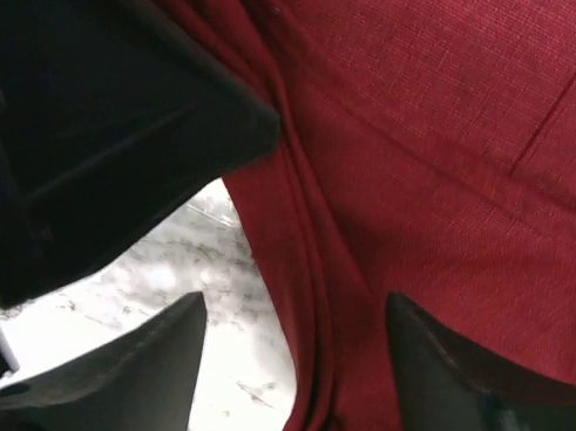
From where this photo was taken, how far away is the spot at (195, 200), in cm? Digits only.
17.0

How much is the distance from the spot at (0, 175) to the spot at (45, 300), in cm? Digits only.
13.9

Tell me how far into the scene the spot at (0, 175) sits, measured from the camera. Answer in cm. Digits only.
7.4

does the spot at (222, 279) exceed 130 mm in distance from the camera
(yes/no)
yes

